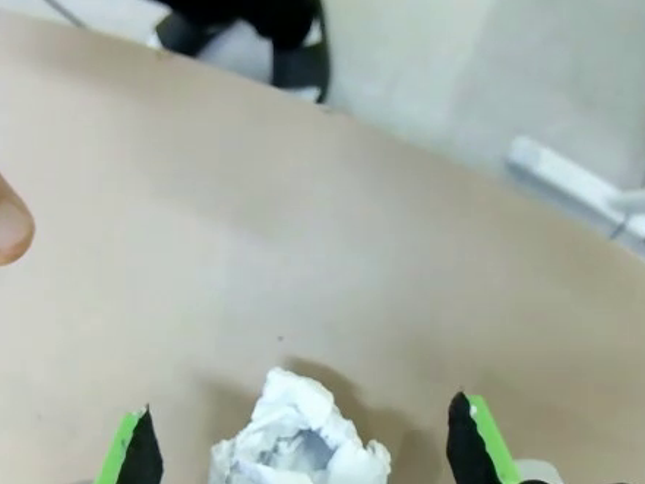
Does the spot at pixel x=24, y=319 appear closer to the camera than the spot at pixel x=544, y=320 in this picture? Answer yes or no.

No.

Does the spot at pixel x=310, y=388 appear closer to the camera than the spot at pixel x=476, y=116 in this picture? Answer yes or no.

Yes.

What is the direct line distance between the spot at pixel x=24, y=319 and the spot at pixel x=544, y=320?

Approximately 18.2 cm.

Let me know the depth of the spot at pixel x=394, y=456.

Approximately 16.1 cm.

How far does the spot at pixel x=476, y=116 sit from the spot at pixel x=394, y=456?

Approximately 93.9 cm.

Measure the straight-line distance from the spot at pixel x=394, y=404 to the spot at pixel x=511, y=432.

Approximately 4.0 cm.

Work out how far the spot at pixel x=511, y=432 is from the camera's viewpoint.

Approximately 15.6 cm.

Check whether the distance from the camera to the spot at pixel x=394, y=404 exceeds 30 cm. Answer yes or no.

No.

